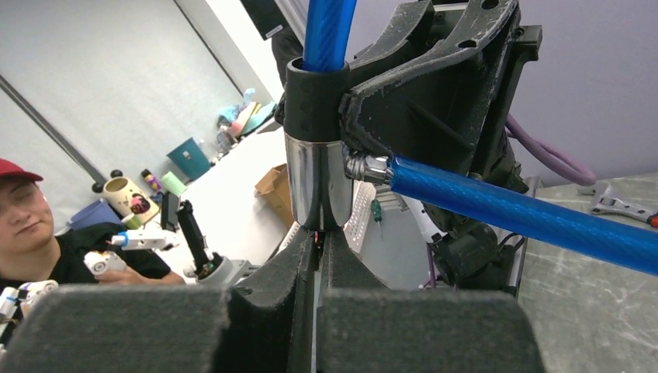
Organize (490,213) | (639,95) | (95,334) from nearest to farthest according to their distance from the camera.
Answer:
(95,334) < (490,213) < (639,95)

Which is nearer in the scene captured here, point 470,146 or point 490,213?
point 490,213

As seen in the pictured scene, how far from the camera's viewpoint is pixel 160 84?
2862mm

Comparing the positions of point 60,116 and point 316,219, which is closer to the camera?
point 316,219

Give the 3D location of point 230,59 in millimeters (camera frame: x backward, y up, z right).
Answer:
(-3177, 1186, -994)

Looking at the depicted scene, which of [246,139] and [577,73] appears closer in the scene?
[577,73]

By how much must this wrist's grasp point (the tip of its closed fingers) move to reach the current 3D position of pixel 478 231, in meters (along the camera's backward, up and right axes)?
(-0.310, -0.046, 0.202)

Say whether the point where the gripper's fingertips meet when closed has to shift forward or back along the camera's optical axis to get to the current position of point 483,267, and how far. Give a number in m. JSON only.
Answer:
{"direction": "forward", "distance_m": 0.338}

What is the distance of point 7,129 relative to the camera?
221.9cm

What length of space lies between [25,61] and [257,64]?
1661 millimetres

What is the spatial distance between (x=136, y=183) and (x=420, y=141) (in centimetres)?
299.0

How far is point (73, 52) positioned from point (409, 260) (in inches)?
117.74

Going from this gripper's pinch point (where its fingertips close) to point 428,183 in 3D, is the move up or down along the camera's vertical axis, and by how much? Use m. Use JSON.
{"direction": "up", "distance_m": 0.019}

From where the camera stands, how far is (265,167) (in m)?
2.96

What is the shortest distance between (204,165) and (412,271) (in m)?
2.52

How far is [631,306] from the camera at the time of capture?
0.41 m

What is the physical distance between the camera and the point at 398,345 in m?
0.03

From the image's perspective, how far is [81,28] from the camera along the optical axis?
253.9 centimetres

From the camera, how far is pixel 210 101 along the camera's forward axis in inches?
123.39

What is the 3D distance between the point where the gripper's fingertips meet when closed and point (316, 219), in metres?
0.03

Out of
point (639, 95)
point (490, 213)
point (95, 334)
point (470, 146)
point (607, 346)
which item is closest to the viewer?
point (95, 334)

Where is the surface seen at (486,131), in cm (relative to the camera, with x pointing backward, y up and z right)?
(-16.3, 2.6, 7.4)

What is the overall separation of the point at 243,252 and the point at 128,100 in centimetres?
152.9

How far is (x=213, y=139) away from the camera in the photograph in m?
3.11

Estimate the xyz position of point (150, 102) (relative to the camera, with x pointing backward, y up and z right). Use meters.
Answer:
(-2.795, 0.690, -1.539)

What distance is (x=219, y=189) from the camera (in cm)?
268.9

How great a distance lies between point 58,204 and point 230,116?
1.52 m
